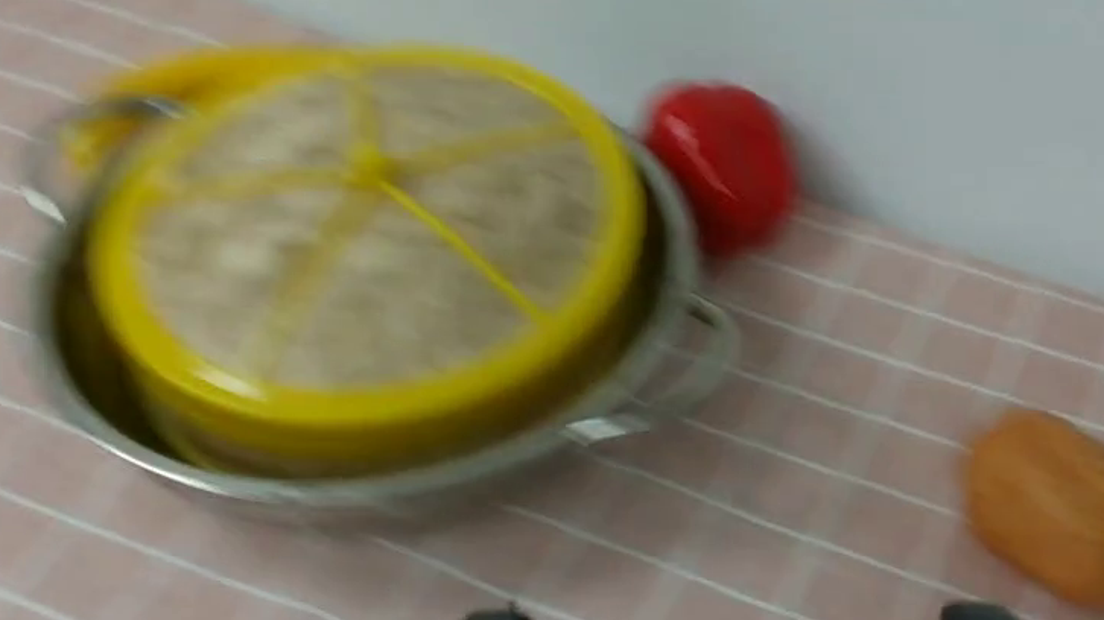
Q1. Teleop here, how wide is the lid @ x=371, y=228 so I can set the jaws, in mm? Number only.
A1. 233

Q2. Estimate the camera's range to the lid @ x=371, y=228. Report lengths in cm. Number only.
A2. 56.4

